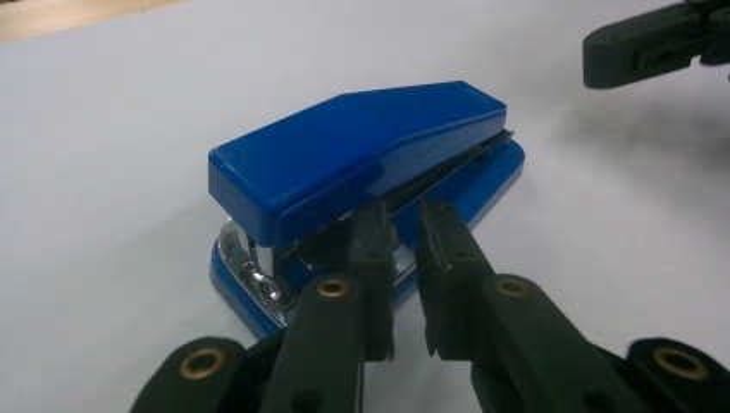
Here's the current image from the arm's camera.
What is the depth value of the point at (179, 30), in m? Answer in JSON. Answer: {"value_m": 0.219}
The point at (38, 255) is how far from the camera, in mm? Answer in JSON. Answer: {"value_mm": 122}
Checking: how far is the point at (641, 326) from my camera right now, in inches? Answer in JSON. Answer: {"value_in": 5.1}
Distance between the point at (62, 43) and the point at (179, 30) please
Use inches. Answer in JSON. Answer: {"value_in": 2.3}
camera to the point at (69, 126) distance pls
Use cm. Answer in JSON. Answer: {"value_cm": 16.0}
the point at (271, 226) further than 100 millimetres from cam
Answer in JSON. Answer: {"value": false}
